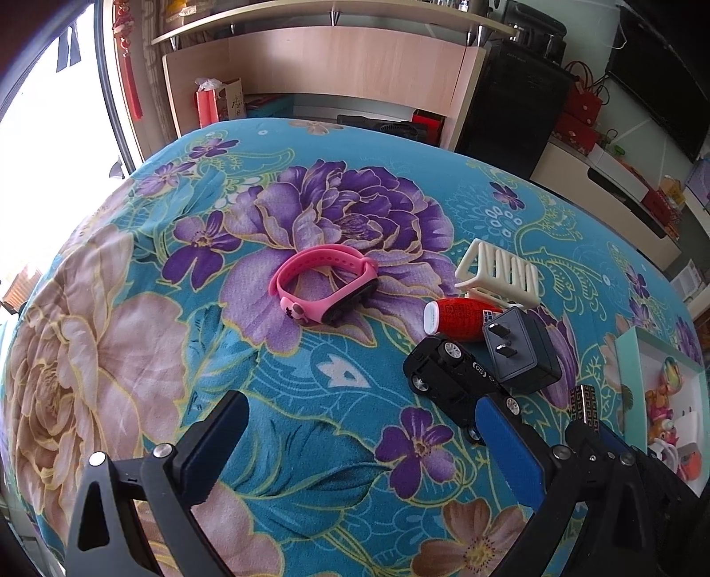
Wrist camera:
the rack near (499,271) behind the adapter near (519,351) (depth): 2.2 centimeters
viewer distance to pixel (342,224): 20.9 centimeters
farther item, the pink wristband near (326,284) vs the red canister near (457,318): the pink wristband
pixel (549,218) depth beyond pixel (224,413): 16.3 centimeters
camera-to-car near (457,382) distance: 12.7 centimeters
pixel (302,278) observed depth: 17.9 centimeters
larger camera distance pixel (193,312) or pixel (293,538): pixel (193,312)
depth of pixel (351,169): 25.3 centimeters
